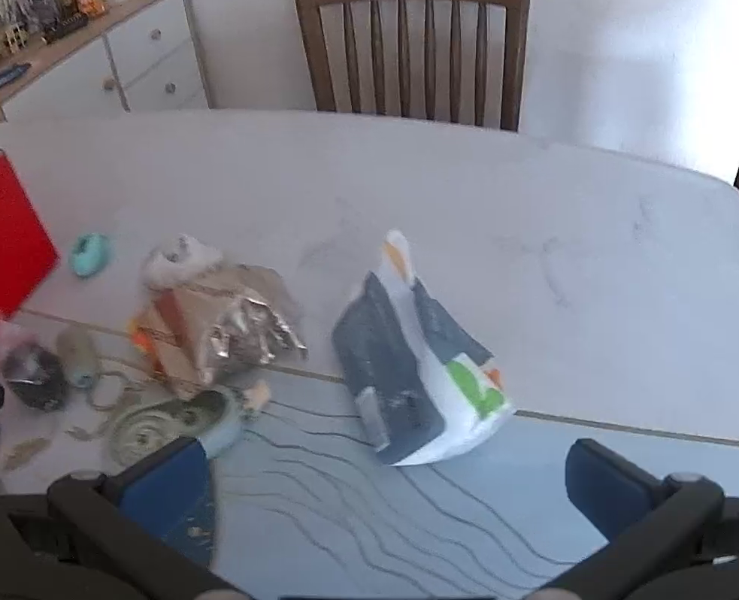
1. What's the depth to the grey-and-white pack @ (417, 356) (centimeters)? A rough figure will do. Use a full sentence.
The grey-and-white pack @ (417, 356) appears at a camera distance of 25 centimeters.
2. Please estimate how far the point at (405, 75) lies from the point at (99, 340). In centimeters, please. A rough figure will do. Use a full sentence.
The real-world distance between the point at (405, 75) and the point at (99, 340) is approximately 93 centimeters.
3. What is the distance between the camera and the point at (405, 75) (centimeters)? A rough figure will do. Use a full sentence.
In this image, the depth of the point at (405, 75) is roughly 110 centimeters.
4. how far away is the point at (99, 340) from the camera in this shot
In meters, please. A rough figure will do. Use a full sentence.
The distance from the camera to the point at (99, 340) is 0.35 meters.
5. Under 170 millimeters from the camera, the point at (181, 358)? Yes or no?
no
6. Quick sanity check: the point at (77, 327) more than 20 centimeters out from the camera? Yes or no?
yes
